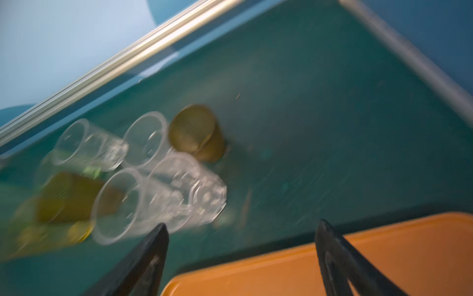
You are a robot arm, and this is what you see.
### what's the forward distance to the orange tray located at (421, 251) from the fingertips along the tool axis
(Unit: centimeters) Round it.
approx. 4 cm

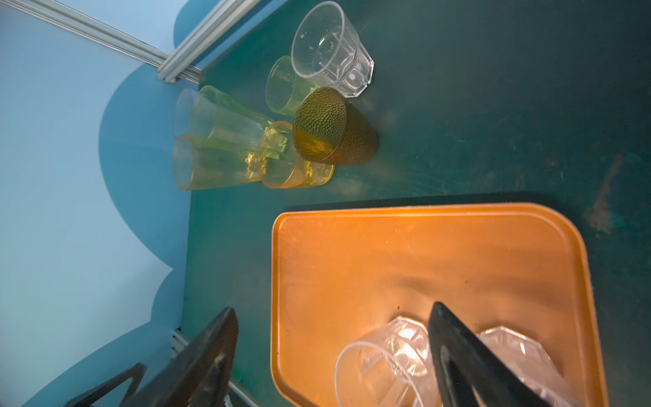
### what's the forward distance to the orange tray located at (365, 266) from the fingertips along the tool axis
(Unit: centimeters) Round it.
approx. 16 cm

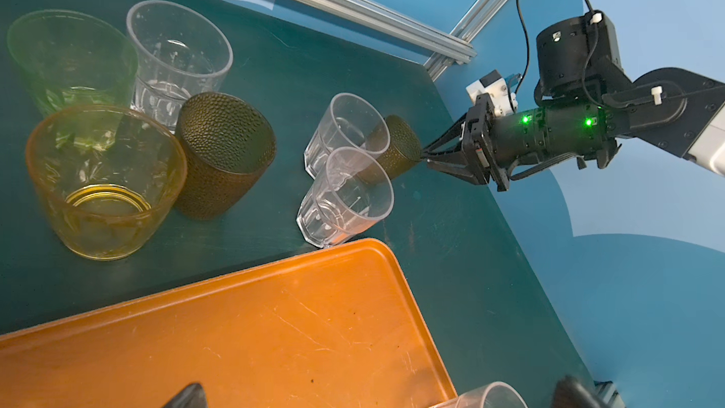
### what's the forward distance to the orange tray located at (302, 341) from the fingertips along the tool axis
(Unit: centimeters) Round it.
approx. 17 cm

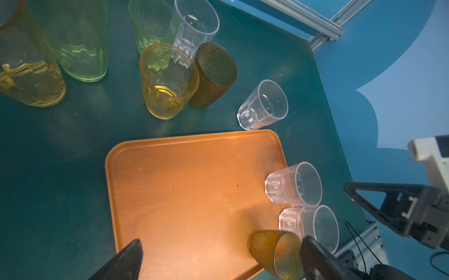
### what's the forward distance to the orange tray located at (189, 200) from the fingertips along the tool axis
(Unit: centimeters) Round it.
approx. 16 cm

